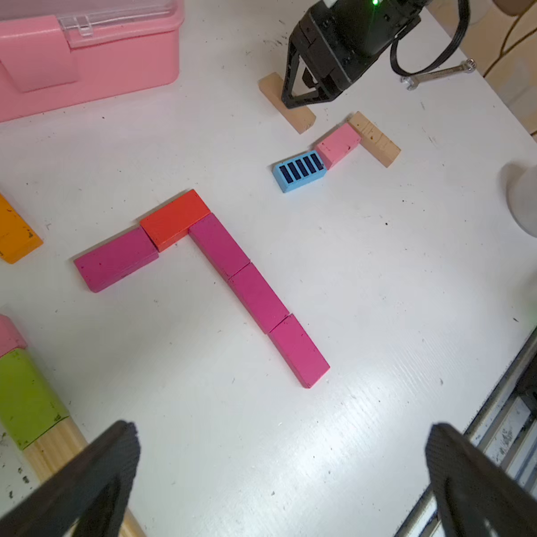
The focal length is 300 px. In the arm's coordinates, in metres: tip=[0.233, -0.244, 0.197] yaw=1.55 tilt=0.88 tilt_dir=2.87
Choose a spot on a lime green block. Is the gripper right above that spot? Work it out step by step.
Lime green block: pixel (19, 395)
Where the gripper would land: (225, 410)
Gap right in the picture ≈ -0.146 m
Gap up in the picture ≈ 0.013 m
Picture right, in the arm's axes = (cos(yaw), sin(yaw)) = (cos(1.55), sin(1.55)) = (0.021, 1.000)
Picture up, in the arm's axes = (-sin(yaw), cos(yaw)) = (-1.000, 0.021)
Move = gap right · picture right + gap up · picture up = -0.146 · (0.021, 1.000) + 0.013 · (-1.000, 0.021) = (-0.016, -0.146) m
New position = tip + move = (0.233, -0.244) + (-0.016, -0.146) = (0.217, -0.390) m
Distance to move = √((-0.016)² + (-0.146)²) = 0.147 m
Lined up (within 0.02 m)? 0.147 ≥ 0.02, so no
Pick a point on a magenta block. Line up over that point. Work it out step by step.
Magenta block: pixel (116, 258)
Where the gripper would land: (225, 410)
Gap right in the picture ≈ -0.101 m
Gap up in the picture ≈ 0.114 m
Picture right, in the arm's axes = (cos(yaw), sin(yaw)) = (cos(1.55), sin(1.55)) = (0.021, 1.000)
Picture up, in the arm's axes = (-sin(yaw), cos(yaw)) = (-1.000, 0.021)
Move = gap right · picture right + gap up · picture up = -0.101 · (0.021, 1.000) + 0.114 · (-1.000, 0.021) = (-0.116, -0.099) m
New position = tip + move = (0.233, -0.244) + (-0.116, -0.099) = (0.117, -0.343) m
Distance to move = √((-0.116)² + (-0.099)²) = 0.153 m
Lined up to begin with (within 0.02 m)? 0.153 ≥ 0.02, so no
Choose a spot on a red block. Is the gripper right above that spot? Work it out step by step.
Red block: pixel (175, 219)
Where the gripper would land: (225, 410)
Gap right in the picture ≈ -0.058 m
Gap up in the picture ≈ 0.155 m
Picture right, in the arm's axes = (cos(yaw), sin(yaw)) = (cos(1.55), sin(1.55)) = (0.021, 1.000)
Picture up, in the arm's axes = (-sin(yaw), cos(yaw)) = (-1.000, 0.021)
Move = gap right · picture right + gap up · picture up = -0.058 · (0.021, 1.000) + 0.155 · (-1.000, 0.021) = (-0.156, -0.055) m
New position = tip + move = (0.233, -0.244) + (-0.156, -0.055) = (0.077, -0.299) m
Distance to move = √((-0.156)² + (-0.055)²) = 0.165 m
Lined up (within 0.02 m)? 0.165 ≥ 0.02, so no
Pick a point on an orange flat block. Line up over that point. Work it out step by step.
Orange flat block: pixel (0, 223)
Where the gripper would land: (225, 410)
Gap right in the picture ≈ -0.188 m
Gap up in the picture ≈ 0.132 m
Picture right, in the arm's axes = (cos(yaw), sin(yaw)) = (cos(1.55), sin(1.55)) = (0.021, 1.000)
Picture up, in the arm's axes = (-sin(yaw), cos(yaw)) = (-1.000, 0.021)
Move = gap right · picture right + gap up · picture up = -0.188 · (0.021, 1.000) + 0.132 · (-1.000, 0.021) = (-0.136, -0.185) m
New position = tip + move = (0.233, -0.244) + (-0.136, -0.185) = (0.097, -0.429) m
Distance to move = √((-0.136)² + (-0.185)²) = 0.230 m
Lined up to begin with (within 0.02 m)? 0.230 ≥ 0.02, so no
